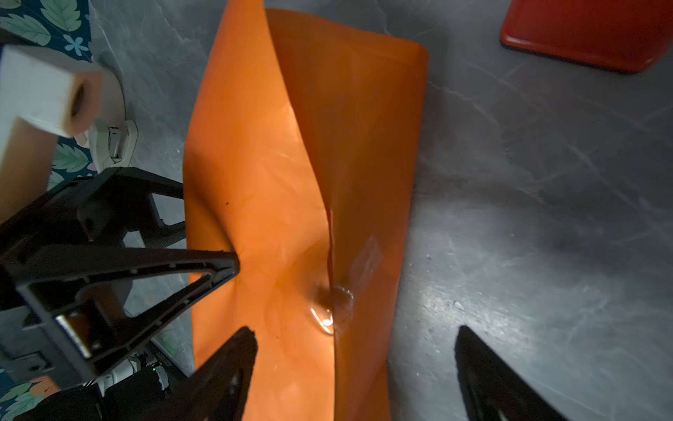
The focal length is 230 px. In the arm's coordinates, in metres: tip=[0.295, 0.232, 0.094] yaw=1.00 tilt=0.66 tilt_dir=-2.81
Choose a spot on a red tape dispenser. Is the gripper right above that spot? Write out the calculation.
Red tape dispenser: at (582, 33)
Where the gripper would land: (410, 274)
Gap right in the picture ≈ 0.079 m
Gap up in the picture ≈ 0.122 m
Picture right, in the arm's axes = (cos(yaw), sin(yaw)) = (cos(1.00), sin(1.00)) = (0.540, 0.841)
Picture up, in the arm's axes = (-sin(yaw), cos(yaw)) = (-0.841, 0.540)
Move = gap right · picture right + gap up · picture up = 0.079 · (0.540, 0.841) + 0.122 · (-0.841, 0.540) = (-0.060, 0.132) m
Goal = tip + move = (0.295, 0.232) + (-0.060, 0.132) = (0.235, 0.364) m
Length of the move = √((-0.060)² + 0.132²) = 0.145 m
Lined up (within 0.02 m)? 0.145 ≥ 0.02, so no
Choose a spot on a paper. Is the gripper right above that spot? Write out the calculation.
Paper: at (291, 182)
Where the gripper would land: (410, 274)
Gap right in the picture ≈ -0.025 m
Gap up in the picture ≈ 0.059 m
Picture right, in the arm's axes = (cos(yaw), sin(yaw)) = (cos(1.00), sin(1.00)) = (0.540, 0.841)
Picture up, in the arm's axes = (-sin(yaw), cos(yaw)) = (-0.841, 0.540)
Move = gap right · picture right + gap up · picture up = -0.025 · (0.540, 0.841) + 0.059 · (-0.841, 0.540) = (-0.063, 0.011) m
Goal = tip + move = (0.295, 0.232) + (-0.063, 0.011) = (0.232, 0.243) m
Length of the move = √((-0.063)² + 0.011²) = 0.064 m
Lined up (within 0.02 m)? 0.064 ≥ 0.02, so no
